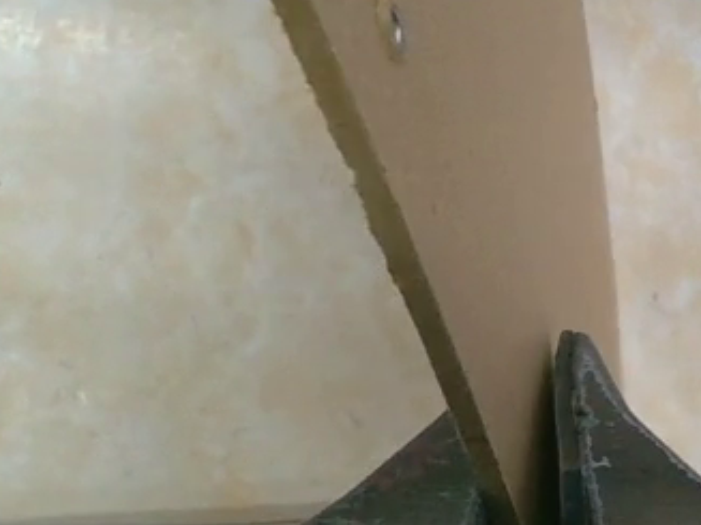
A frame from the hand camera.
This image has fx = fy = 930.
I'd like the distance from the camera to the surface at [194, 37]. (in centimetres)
about 46.4cm
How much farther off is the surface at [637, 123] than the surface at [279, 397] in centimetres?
about 6.8cm
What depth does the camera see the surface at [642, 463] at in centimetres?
about 9.0cm
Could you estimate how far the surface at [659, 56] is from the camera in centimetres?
about 52.2cm
